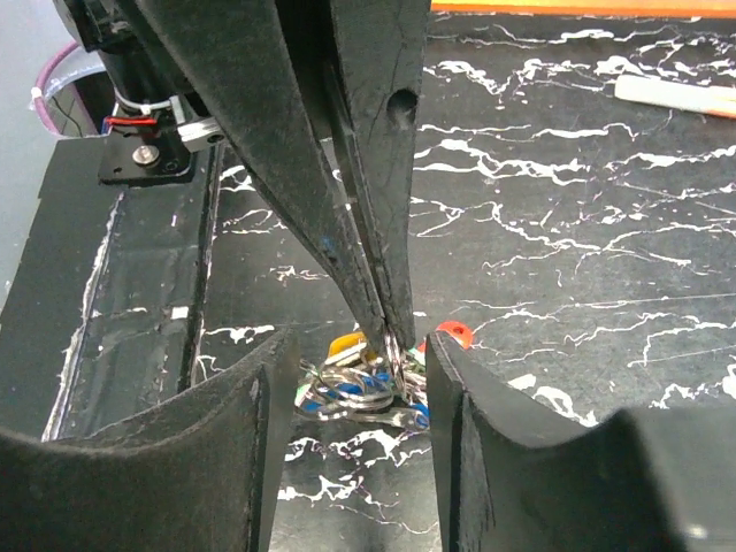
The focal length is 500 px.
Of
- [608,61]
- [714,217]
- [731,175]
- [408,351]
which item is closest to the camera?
[408,351]

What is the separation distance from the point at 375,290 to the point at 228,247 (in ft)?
0.739

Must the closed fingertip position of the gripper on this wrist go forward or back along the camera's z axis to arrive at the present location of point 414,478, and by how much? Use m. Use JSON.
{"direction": "forward", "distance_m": 0.110}

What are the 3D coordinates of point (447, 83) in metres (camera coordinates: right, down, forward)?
(0.072, -0.172, 0.445)

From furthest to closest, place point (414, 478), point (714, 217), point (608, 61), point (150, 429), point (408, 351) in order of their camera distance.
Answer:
point (608, 61)
point (714, 217)
point (414, 478)
point (408, 351)
point (150, 429)

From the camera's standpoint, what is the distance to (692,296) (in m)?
0.316

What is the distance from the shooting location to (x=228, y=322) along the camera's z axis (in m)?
0.314

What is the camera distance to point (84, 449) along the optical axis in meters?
0.042

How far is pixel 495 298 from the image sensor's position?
1.047 ft

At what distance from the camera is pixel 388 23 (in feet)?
0.331

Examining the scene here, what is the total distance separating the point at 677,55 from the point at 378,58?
0.492m

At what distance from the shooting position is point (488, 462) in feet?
0.200

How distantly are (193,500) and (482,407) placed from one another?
46 mm

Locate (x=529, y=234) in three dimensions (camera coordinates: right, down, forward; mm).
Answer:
(114, -29, 347)

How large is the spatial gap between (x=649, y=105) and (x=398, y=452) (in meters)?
0.369

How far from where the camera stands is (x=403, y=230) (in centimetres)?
13.7

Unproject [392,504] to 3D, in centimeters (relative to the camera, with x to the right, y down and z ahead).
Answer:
(1.3, 11.7, 25.2)

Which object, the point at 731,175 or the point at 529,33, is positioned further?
the point at 529,33

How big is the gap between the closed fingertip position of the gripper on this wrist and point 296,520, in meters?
0.148

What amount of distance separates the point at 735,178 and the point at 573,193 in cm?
13.2

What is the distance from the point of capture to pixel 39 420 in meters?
0.281

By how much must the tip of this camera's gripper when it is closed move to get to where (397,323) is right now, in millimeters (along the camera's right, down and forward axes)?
(11, -5, 3)

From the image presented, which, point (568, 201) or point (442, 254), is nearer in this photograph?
point (442, 254)

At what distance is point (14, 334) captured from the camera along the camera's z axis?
31.2 cm

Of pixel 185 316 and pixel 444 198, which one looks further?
pixel 444 198

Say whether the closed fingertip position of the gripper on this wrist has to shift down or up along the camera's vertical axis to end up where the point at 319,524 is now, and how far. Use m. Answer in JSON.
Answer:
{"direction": "down", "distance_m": 0.105}
